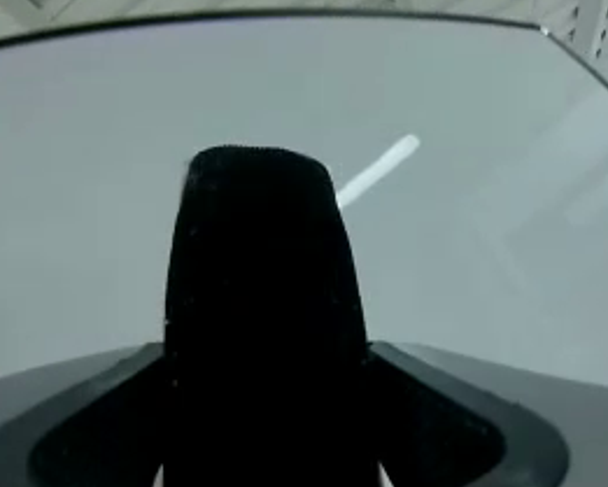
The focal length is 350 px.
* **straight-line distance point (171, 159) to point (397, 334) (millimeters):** 176
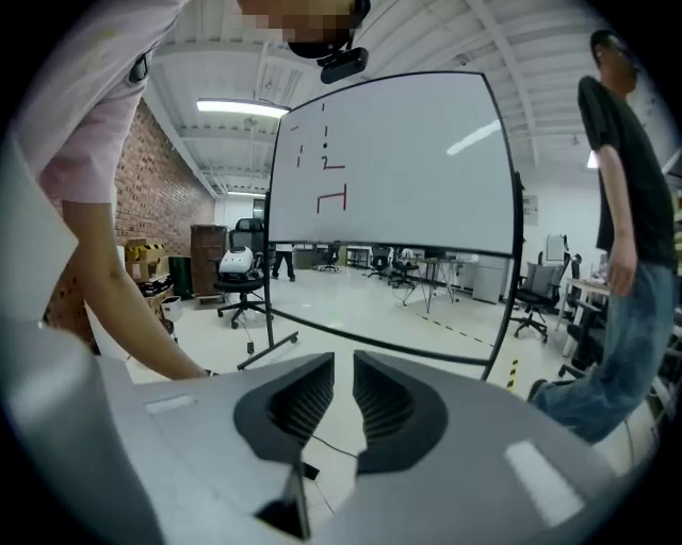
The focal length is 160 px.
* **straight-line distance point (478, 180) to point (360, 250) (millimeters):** 5088
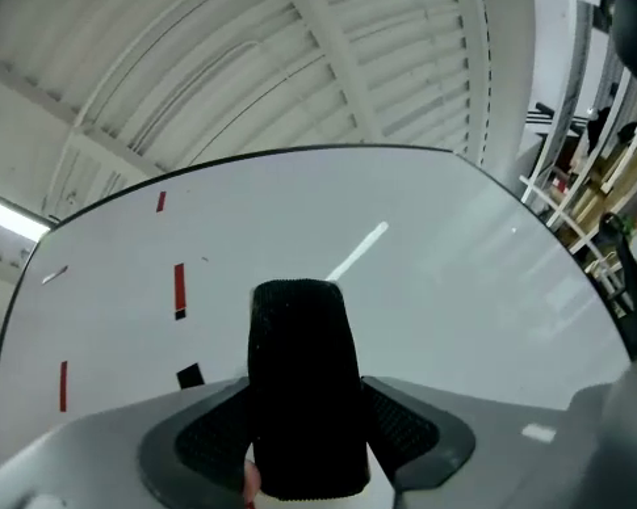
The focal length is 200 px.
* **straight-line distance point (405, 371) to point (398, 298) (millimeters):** 69
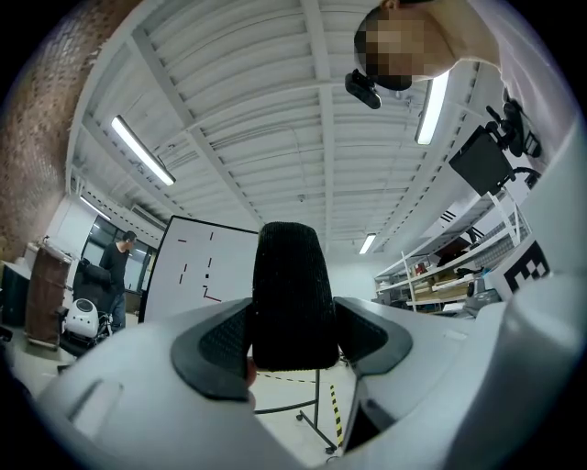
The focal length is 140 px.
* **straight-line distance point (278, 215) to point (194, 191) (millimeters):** 1763
